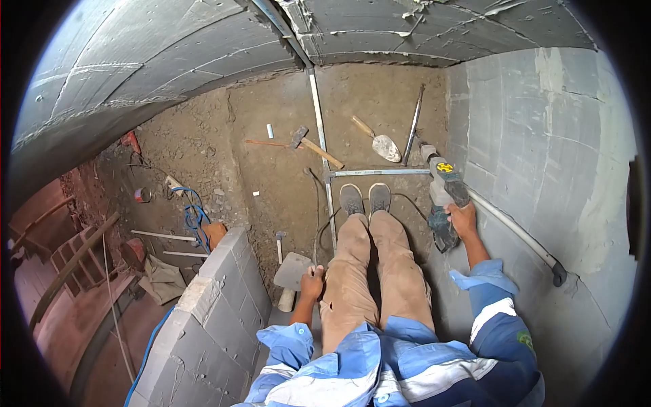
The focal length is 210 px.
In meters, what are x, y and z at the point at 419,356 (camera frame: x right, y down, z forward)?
(0.142, 0.221, 0.225)

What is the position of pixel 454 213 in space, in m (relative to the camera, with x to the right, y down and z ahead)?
(0.345, 0.014, 0.474)

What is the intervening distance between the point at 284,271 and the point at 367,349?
1.011 m

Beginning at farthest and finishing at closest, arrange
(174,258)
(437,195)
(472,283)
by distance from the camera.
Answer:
(174,258)
(437,195)
(472,283)

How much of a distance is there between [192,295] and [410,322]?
2.505 feet

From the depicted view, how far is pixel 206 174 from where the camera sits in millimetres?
952

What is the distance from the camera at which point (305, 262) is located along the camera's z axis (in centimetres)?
119.3

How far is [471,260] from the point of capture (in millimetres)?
408

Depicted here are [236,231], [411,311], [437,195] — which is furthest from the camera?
[236,231]

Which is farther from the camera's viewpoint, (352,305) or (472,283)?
(352,305)

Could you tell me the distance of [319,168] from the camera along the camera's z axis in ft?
3.325

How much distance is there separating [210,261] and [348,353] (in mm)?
796

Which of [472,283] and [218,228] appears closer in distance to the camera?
[472,283]

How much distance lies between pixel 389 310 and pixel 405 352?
33.5 centimetres

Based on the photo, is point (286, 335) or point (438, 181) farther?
point (438, 181)

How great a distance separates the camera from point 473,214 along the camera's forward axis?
0.453 m

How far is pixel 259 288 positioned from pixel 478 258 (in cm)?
118.6

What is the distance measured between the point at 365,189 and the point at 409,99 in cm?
50.5

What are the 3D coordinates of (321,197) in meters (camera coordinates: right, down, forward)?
(-0.014, -0.054, 1.079)

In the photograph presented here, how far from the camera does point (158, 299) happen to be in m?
1.163

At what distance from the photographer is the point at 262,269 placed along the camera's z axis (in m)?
1.268

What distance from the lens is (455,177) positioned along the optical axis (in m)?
0.527

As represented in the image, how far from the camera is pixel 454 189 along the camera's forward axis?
19.41 inches
